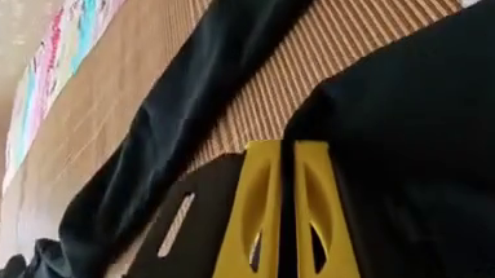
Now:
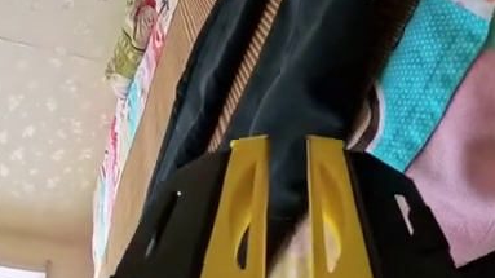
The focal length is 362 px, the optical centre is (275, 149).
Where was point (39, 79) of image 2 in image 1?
out of view
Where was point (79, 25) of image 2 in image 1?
out of view
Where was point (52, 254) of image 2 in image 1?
out of view
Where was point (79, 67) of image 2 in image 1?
out of view
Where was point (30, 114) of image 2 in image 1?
out of view
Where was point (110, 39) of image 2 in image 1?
out of view
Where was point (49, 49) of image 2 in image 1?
out of view
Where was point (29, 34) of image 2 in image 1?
out of view
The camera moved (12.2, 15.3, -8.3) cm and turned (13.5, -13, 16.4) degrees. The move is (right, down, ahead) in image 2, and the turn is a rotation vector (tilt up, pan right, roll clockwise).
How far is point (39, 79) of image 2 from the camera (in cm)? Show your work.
Match in image 1: out of view, so can't triangulate
Depth ≈ 168.1 cm
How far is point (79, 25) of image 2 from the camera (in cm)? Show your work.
Match in image 1: out of view, so can't triangulate
Depth ≈ 159.7 cm
